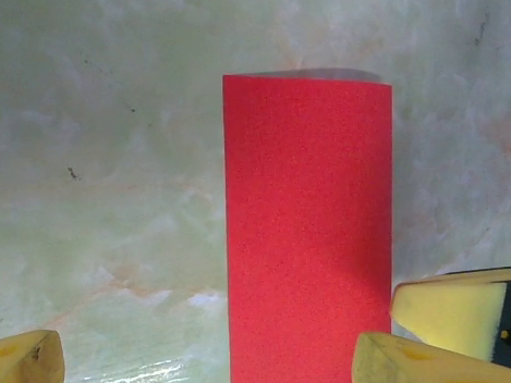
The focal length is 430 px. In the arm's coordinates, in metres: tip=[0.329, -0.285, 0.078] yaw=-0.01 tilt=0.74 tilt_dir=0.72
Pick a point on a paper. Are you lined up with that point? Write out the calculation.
Paper: pixel (306, 258)
Spot straight below the gripper: (105, 271)
Offset right in the picture ≈ 0.097 m
Offset up in the picture ≈ -0.005 m, after correcting for the viewing angle (in raw pixels, the point is above the landing spot)
Picture right, in the arm's axes = (cos(yaw), sin(yaw)) = (cos(-0.01), sin(-0.01)) = (1.000, -0.010)
Picture up, in the arm's axes = (-sin(yaw), cos(yaw)) = (0.010, 1.000)
Move = offset right * picture right + offset up * picture up = 0.097 * (1.000, -0.010) + (-0.005) * (0.010, 1.000) = (0.097, -0.006) m
New position = tip + move = (0.329, -0.285) + (0.097, -0.006) = (0.426, -0.291) m
Length of the move = sqrt(0.097^2 + (-0.006)^2) = 0.097 m
Lined up (within 0.02 m)? 0.097 >= 0.02, so no
